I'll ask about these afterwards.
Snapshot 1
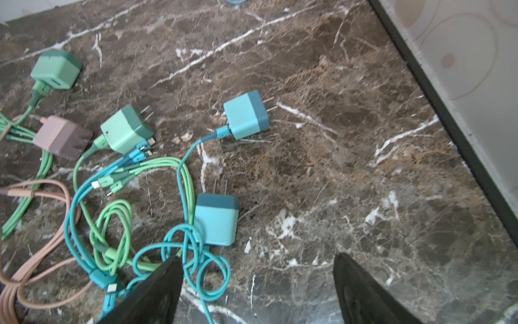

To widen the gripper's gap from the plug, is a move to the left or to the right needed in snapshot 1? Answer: right
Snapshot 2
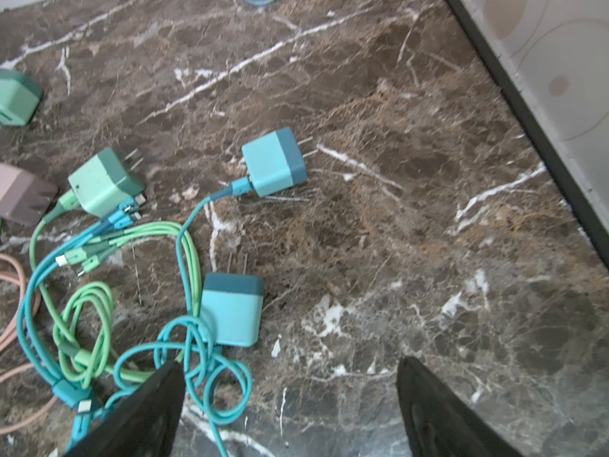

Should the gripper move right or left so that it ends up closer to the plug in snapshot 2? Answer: left
